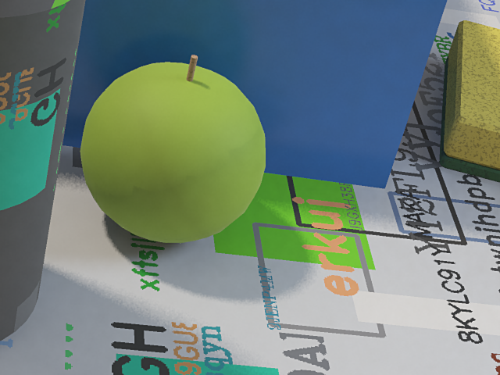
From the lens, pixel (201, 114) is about 48.7 cm away.
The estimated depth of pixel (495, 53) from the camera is 66.2 cm.
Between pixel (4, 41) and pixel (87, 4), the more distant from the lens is pixel (87, 4).
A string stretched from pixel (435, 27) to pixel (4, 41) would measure 22.5 cm.
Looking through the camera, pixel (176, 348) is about 47.5 cm away.
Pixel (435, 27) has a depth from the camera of 54.5 cm.
